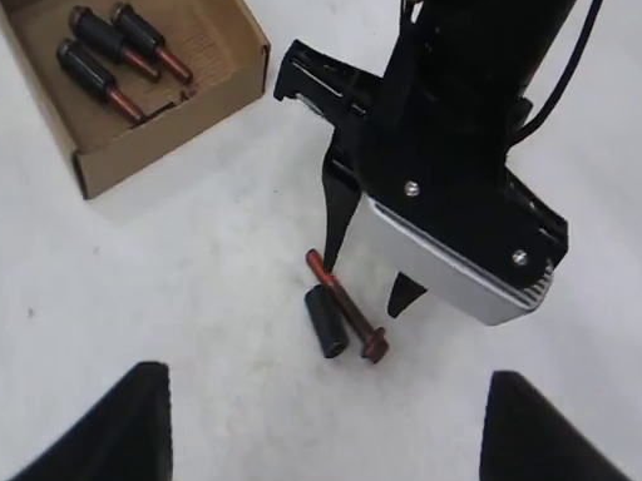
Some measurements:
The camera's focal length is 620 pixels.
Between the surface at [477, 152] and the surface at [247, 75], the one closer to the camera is the surface at [477, 152].
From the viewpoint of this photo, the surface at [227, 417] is 34.2 cm away.
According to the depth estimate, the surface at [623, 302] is 39.3 cm from the camera.
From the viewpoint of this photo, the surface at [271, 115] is 44.1 cm away.
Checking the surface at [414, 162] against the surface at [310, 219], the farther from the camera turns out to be the surface at [310, 219].
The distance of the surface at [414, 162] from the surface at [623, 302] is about 24.9 cm.
